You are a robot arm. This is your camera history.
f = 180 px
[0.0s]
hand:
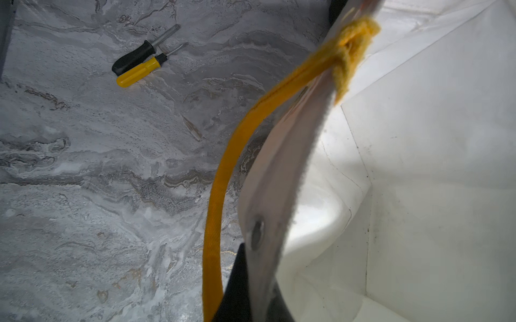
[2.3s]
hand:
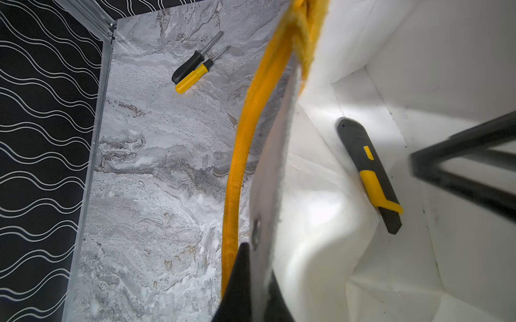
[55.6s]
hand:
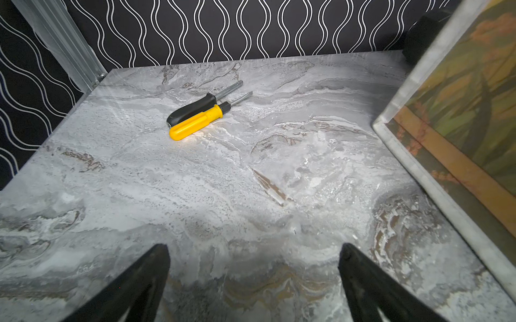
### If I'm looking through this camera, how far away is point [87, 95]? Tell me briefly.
In camera coordinates, point [87, 95] has a depth of 33.4 centimeters.

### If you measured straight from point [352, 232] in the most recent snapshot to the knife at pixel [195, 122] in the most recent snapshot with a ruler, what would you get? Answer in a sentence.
Going straight from point [352, 232] in the most recent snapshot to the knife at pixel [195, 122] in the most recent snapshot covers 20.9 centimeters.

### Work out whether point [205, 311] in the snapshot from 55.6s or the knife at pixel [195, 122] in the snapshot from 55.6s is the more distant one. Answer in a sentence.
Ranking point [205, 311] in the snapshot from 55.6s and the knife at pixel [195, 122] in the snapshot from 55.6s by depth, the farther comes out as the knife at pixel [195, 122] in the snapshot from 55.6s.

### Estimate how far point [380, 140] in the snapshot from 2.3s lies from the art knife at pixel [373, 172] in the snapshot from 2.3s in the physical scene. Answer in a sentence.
As the crow flies, the art knife at pixel [373, 172] in the snapshot from 2.3s to point [380, 140] in the snapshot from 2.3s is 5.6 centimeters.

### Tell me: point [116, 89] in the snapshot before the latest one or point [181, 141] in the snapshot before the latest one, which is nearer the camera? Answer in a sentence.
Of the two, point [116, 89] in the snapshot before the latest one and point [181, 141] in the snapshot before the latest one, the one nearest the camera is point [181, 141] in the snapshot before the latest one.

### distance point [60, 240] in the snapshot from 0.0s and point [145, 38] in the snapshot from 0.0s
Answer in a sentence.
The Euclidean distance from point [60, 240] in the snapshot from 0.0s to point [145, 38] in the snapshot from 0.0s measures 33.1 centimeters.

